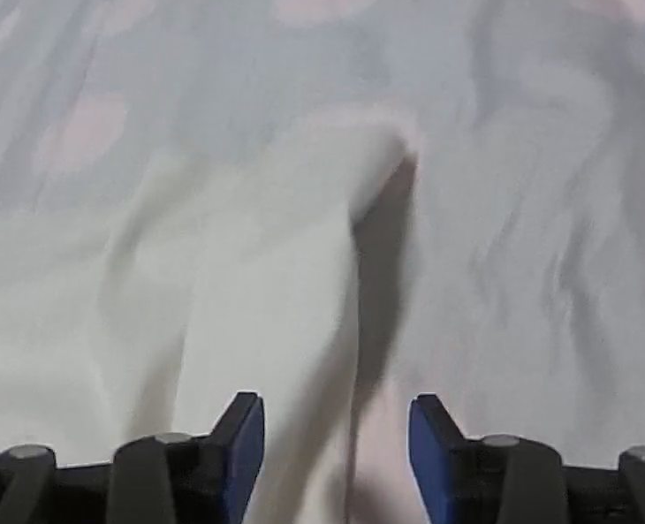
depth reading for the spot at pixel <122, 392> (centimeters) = 25.3
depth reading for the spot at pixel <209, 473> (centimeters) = 9.1
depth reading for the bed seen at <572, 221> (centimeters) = 23.3
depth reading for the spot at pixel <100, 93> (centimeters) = 40.1
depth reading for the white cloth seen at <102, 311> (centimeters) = 28.3
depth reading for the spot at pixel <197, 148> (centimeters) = 33.1
